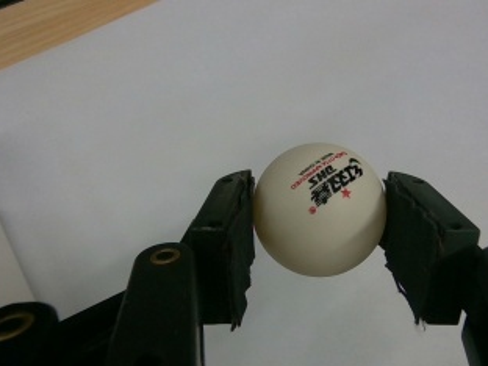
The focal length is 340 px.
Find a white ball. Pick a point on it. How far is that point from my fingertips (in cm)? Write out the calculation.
Where the fingertips would meet: at (316, 210), depth ≈ 11.4 cm
White ball: at (318, 197), depth ≈ 8.0 cm
Ahead = object depth - fingertip depth = 8.0 - 11.4 = -3.4 cm
Right of the fingertips ≈ -0.3 cm
Down from the fingertips ≈ -0.5 cm
Straight-line distance = √(ahead² + right² + down²) = √((-3.4)² + (-0.3)² + (-0.5)²) = 3.4 cm
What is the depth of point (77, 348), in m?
0.058
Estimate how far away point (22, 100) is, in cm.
25.9
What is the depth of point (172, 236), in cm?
22.5
